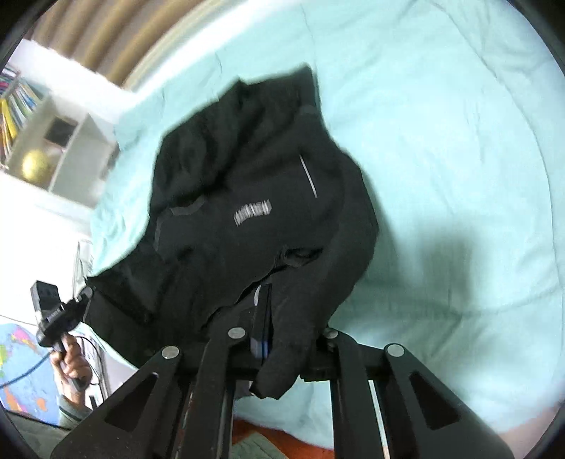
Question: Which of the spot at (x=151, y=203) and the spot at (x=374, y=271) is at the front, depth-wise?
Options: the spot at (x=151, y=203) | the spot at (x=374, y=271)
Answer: the spot at (x=374, y=271)

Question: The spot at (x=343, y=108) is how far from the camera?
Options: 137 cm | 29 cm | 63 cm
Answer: 29 cm

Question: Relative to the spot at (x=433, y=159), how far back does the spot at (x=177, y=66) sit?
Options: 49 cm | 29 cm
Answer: 49 cm

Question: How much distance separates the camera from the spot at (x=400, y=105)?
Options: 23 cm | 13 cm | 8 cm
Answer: 23 cm

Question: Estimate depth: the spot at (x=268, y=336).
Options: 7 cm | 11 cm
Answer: 7 cm

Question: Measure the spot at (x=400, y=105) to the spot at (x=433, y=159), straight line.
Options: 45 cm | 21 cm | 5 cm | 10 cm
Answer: 10 cm

